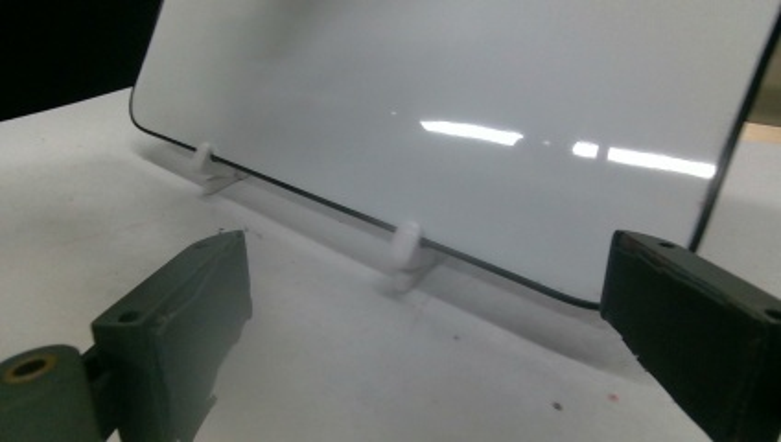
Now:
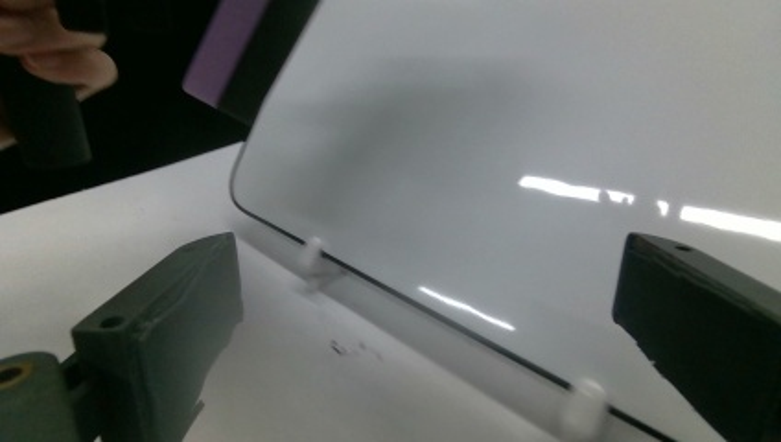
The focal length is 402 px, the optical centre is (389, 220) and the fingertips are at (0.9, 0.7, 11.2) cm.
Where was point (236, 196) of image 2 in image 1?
[135, 117]
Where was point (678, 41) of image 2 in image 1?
out of view
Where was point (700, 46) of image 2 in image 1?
out of view
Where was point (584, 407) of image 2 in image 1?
[404, 243]
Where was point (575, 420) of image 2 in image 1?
[397, 253]
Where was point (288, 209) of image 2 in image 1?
[187, 123]
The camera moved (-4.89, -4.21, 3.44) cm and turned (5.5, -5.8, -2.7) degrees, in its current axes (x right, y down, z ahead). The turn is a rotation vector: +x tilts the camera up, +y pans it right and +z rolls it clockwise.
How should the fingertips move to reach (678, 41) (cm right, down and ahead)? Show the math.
In image 1: out of view, so can't triangulate
Estimated depth: about 16.8 cm
Right of the camera: about 12.2 cm
Down from the camera: about -7.6 cm
Offset = (right, down, depth) - fingertips = (12.2, -7.6, 16.8) - (0.9, 0.7, 11.2) = (11.3, -8.3, 5.6) cm
If I closed now, would that point be between the fingertips? no
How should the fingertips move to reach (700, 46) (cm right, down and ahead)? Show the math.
In image 1: out of view, so can't triangulate
Estimated depth: about 16.3 cm
Right of the camera: about 12.8 cm
Down from the camera: about -7.1 cm
Offset = (right, down, depth) - fingertips = (12.8, -7.1, 16.3) - (0.9, 0.7, 11.2) = (11.9, -7.8, 5.1) cm
If I closed now, would that point be between the fingertips? no
